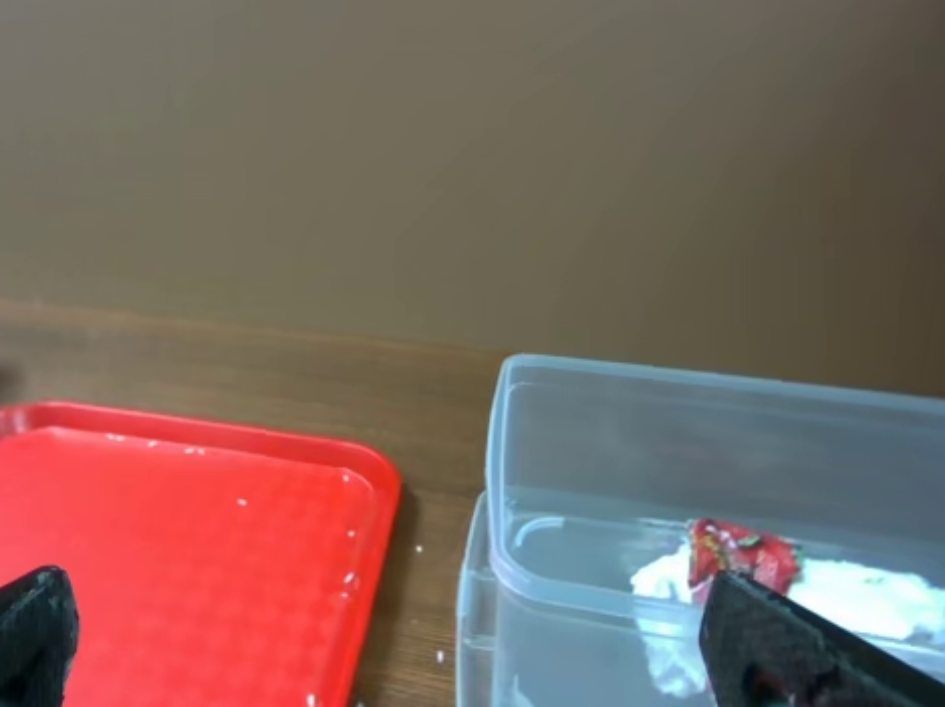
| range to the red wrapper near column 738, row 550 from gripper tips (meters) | 0.313 |
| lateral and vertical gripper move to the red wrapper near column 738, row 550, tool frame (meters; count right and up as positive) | 0.181, -0.161 |
